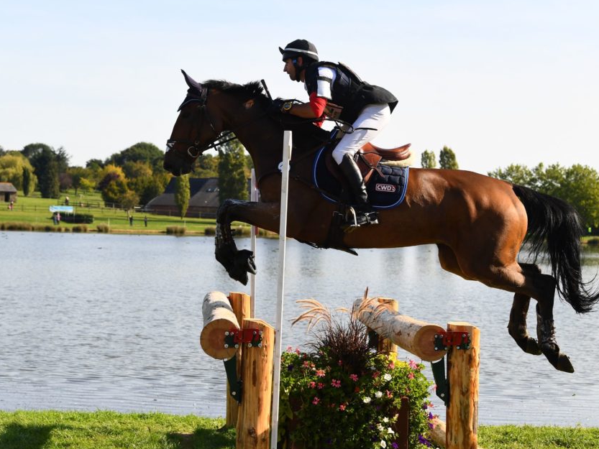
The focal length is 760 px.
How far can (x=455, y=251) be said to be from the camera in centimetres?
595

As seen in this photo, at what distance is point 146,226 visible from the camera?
225 feet

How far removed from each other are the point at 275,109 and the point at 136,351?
9102mm

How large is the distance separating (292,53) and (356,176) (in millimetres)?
1049

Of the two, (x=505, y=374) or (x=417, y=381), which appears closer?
(x=417, y=381)

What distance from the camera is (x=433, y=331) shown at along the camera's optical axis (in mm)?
5032

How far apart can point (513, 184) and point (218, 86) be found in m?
2.58

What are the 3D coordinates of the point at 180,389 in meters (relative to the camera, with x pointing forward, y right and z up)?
(10.83, -1.70, -2.36)

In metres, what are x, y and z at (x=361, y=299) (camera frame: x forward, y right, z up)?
(7.05, 0.57, -0.69)

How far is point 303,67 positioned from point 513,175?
7165 cm

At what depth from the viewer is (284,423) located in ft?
17.6

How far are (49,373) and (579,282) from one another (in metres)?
8.32

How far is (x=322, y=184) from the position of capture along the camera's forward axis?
5736mm

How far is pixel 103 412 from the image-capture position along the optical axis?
7.83m

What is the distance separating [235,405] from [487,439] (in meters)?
2.38

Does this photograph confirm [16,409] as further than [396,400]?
Yes

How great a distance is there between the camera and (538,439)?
7.12m

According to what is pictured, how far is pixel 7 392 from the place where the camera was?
10069mm

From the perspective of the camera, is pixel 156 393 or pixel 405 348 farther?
pixel 156 393

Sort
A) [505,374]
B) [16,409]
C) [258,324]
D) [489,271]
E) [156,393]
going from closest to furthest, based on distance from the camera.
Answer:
1. [258,324]
2. [489,271]
3. [16,409]
4. [156,393]
5. [505,374]

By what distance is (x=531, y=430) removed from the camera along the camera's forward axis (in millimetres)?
7529

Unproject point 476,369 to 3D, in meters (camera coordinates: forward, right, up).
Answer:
(5.05, 1.17, -0.96)

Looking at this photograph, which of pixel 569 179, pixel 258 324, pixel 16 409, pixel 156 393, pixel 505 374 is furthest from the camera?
pixel 569 179
